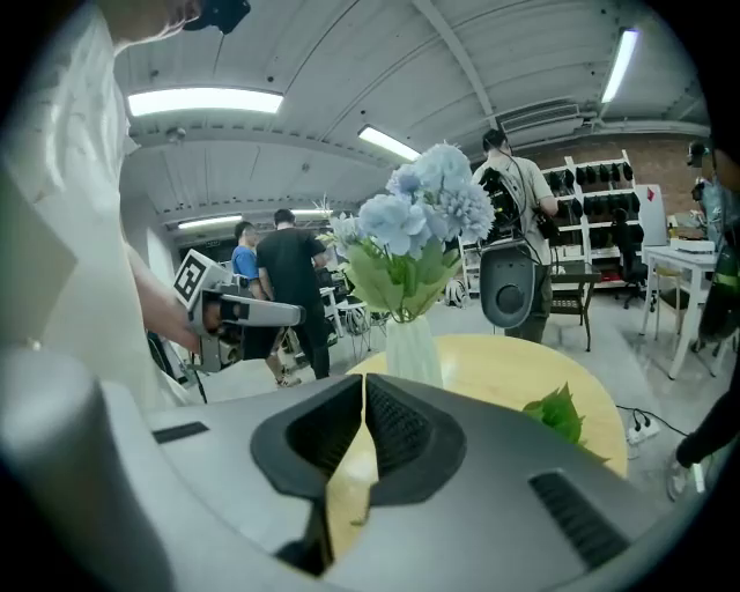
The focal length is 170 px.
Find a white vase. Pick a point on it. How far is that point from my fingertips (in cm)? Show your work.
Where the fingertips would meet: at (356, 372), depth ≈ 10.7 cm
White vase: at (412, 359), depth ≈ 18.9 cm
Forward = object depth - fingertip depth = 18.9 - 10.7 = 8.2 cm
Right of the fingertips ≈ 5.8 cm
Down from the fingertips ≈ 2.6 cm
Total distance = √(forward² + right² + down²) = √(8.2² + 5.8² + 2.6²) = 10.4 cm
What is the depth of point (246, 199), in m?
2.97
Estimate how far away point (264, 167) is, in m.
2.19
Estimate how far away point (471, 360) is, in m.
0.38
